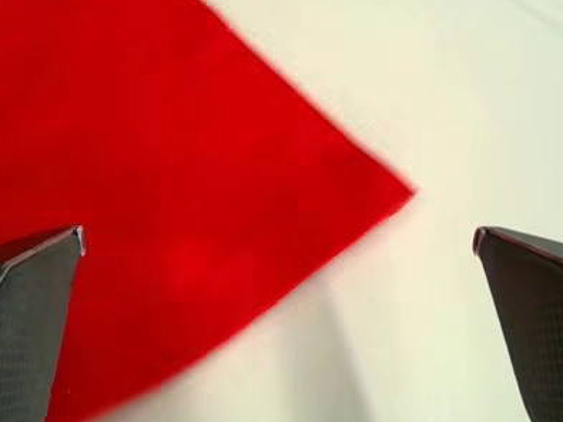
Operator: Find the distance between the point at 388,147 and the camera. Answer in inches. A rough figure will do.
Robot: I'd estimate 7 in.
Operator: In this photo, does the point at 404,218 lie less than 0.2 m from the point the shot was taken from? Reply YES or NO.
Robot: YES
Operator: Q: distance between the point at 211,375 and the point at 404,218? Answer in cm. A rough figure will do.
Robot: That's roughly 7 cm.
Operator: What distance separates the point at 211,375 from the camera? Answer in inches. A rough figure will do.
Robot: 6 in.
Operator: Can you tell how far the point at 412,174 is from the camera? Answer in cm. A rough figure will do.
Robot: 18 cm from the camera.
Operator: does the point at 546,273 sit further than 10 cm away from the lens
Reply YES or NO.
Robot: NO
